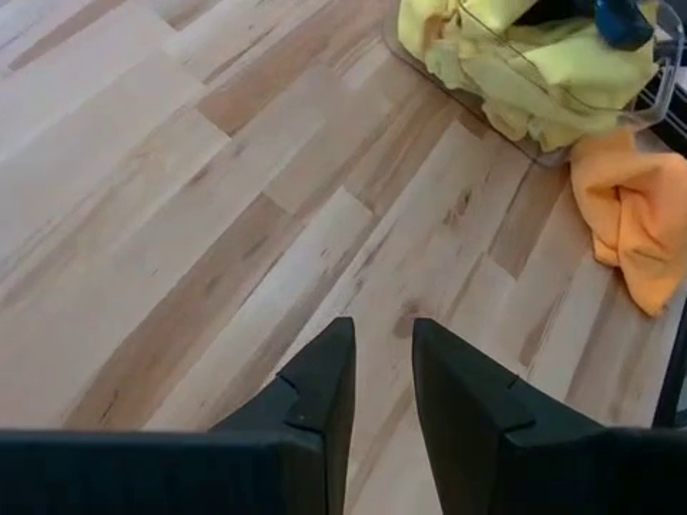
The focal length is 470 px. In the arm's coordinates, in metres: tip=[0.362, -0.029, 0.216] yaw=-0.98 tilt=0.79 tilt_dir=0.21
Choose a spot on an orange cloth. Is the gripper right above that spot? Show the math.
Orange cloth: at (644, 200)
Going straight down, the gripper lands at: (243, 405)
Gap right in the picture: about 0.355 m
Gap up in the picture: about 0.193 m
Picture right, in the arm's axes = (cos(yaw), sin(yaw)) = (cos(-0.98), sin(-0.98)) = (0.557, -0.830)
Picture up, in the arm's axes = (-sin(yaw), cos(yaw)) = (0.830, 0.557)
Move = gap right * picture right + gap up * picture up = 0.355 * (0.557, -0.830) + 0.193 * (0.830, 0.557) = (0.358, -0.187) m
Target = tip + move = (0.362, -0.029) + (0.358, -0.187) = (0.720, -0.216) m
Distance to move = sqrt(0.358^2 + (-0.187)^2) = 0.404 m
Lined up (within 0.02 m)? 0.404 >= 0.02, so no
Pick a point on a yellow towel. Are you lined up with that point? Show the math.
Yellow towel: at (554, 83)
Going straight down, the gripper lands at: (243, 405)
Gap right in the picture: about 0.219 m
Gap up in the picture: about 0.255 m
Picture right, in the arm's axes = (cos(yaw), sin(yaw)) = (cos(-0.98), sin(-0.98)) = (0.557, -0.830)
Picture up, in the arm's axes = (-sin(yaw), cos(yaw)) = (0.830, 0.557)
Move = gap right * picture right + gap up * picture up = 0.219 * (0.557, -0.830) + 0.255 * (0.830, 0.557) = (0.334, -0.040) m
Target = tip + move = (0.362, -0.029) + (0.334, -0.040) = (0.696, -0.069) m
Distance to move = sqrt(0.334^2 + (-0.040)^2) = 0.336 m
Lined up (within 0.02 m)? 0.336 >= 0.02, so no
